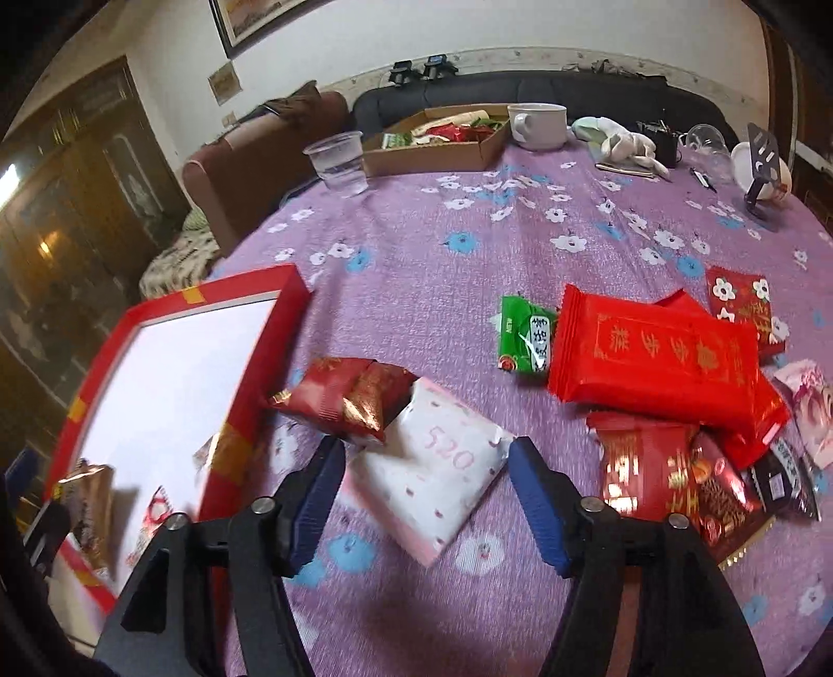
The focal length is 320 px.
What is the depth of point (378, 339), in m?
0.186
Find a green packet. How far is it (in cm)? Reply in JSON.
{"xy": [527, 325], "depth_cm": 14.5}
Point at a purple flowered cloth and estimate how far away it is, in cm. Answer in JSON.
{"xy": [409, 264], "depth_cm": 22.8}
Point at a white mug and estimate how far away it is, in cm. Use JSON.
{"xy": [539, 125], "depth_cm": 31.8}
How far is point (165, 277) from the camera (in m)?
1.492
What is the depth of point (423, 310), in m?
0.194
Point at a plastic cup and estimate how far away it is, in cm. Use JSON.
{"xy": [333, 156], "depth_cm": 31.5}
